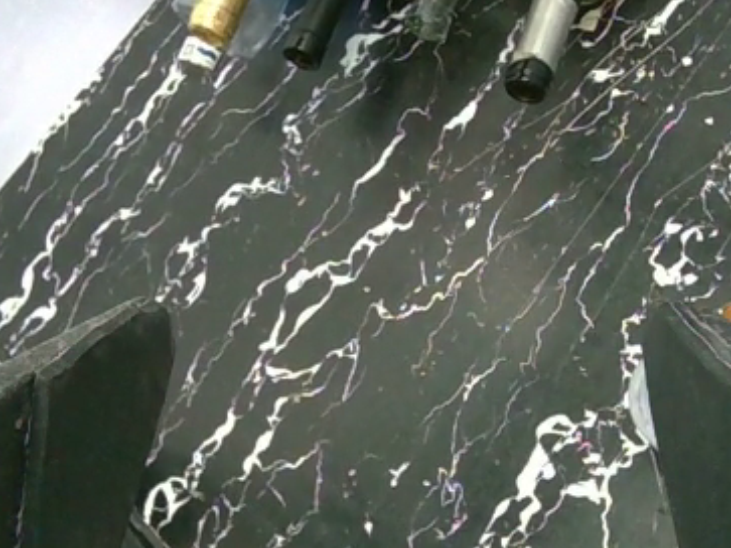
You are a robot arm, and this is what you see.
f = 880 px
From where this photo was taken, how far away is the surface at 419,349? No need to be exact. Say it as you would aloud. Twenty-two inches
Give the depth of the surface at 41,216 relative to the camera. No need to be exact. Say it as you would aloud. Thirty-one inches
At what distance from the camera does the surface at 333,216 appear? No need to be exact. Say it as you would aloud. Twenty-five inches
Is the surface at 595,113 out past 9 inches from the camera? Yes
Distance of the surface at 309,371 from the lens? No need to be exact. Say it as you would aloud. Twenty-three inches
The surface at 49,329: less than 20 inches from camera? No
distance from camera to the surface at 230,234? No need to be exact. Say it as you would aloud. Twenty-six inches
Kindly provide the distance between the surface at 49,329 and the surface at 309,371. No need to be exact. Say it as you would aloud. Ten inches
